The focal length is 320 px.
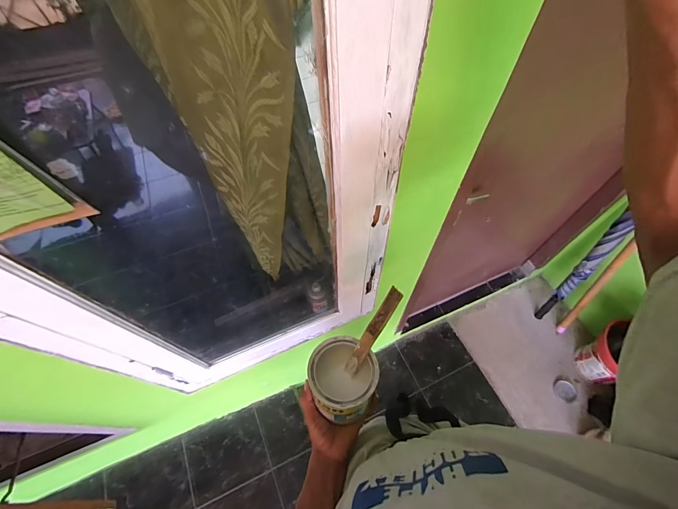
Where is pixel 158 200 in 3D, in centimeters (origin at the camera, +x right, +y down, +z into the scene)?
(-119.7, -35.5, 211.1)

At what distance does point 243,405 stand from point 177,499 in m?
0.400

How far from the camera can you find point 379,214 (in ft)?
1.845

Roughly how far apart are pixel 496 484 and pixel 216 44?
481mm

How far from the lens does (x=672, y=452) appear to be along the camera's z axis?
20.6cm

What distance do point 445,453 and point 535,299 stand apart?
1.571 meters

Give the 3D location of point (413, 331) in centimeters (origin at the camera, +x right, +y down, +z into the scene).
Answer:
(36.8, 37.7, 157.2)

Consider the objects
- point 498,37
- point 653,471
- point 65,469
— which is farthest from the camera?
point 65,469

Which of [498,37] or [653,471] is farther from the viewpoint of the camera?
[498,37]

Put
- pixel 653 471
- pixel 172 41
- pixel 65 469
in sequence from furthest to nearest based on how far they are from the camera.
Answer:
pixel 65 469 → pixel 172 41 → pixel 653 471

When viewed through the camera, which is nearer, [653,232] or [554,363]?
[653,232]

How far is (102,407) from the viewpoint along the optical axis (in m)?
1.186

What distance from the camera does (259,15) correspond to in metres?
0.306

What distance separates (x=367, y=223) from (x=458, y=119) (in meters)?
0.214

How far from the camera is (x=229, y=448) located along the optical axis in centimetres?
131.7

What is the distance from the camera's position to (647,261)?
0.953 feet

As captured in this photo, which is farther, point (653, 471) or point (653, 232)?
point (653, 232)

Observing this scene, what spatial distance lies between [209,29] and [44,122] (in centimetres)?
229.0

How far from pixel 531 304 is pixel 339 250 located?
1.438 meters

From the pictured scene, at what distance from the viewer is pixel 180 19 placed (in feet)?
0.987

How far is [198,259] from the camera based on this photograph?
193.5 cm

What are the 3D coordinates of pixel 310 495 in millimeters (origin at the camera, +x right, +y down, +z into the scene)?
(-42, 360, 477)

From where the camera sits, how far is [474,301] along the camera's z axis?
1655 mm
